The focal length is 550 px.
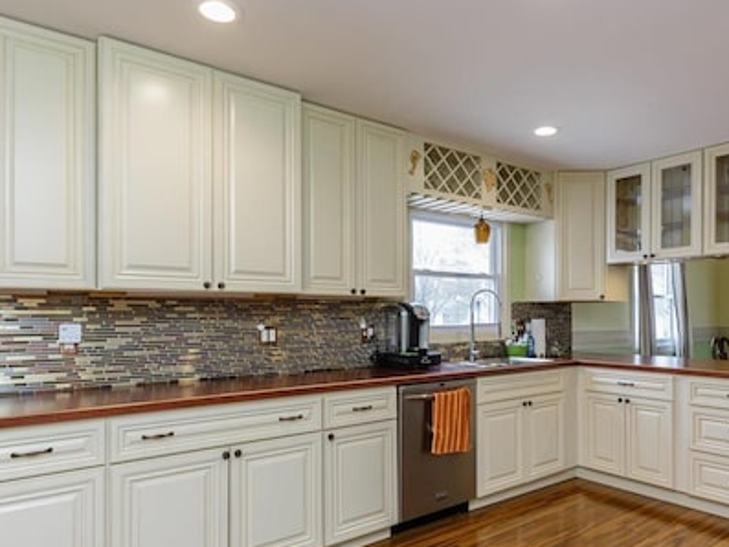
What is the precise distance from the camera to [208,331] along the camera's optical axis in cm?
294

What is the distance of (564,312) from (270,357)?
8.79ft

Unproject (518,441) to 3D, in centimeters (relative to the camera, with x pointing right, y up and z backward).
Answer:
(100, -109, -342)

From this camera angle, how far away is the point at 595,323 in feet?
15.4

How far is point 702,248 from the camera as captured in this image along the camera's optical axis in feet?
11.7

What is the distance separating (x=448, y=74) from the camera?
2.68 metres

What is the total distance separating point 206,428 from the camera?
2.32 meters

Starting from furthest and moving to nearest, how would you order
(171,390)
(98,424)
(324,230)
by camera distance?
(324,230)
(171,390)
(98,424)

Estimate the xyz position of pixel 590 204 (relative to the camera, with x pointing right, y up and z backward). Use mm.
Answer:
(1809, 545, -4277)

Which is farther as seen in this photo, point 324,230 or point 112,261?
point 324,230

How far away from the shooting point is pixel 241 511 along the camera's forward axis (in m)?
2.38

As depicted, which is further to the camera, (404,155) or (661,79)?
(404,155)

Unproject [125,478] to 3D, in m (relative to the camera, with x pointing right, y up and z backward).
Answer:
(-0.89, -0.78, -2.15)

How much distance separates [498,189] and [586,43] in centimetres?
170

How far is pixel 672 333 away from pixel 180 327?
5065mm

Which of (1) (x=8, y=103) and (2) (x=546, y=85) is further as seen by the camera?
(2) (x=546, y=85)

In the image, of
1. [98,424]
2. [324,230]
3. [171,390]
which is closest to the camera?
[98,424]

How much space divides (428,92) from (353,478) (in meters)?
2.00

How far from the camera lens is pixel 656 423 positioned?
328 centimetres

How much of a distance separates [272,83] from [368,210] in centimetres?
83

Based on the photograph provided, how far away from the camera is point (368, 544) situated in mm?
2778

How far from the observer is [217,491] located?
7.66 feet

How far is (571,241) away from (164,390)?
3140mm
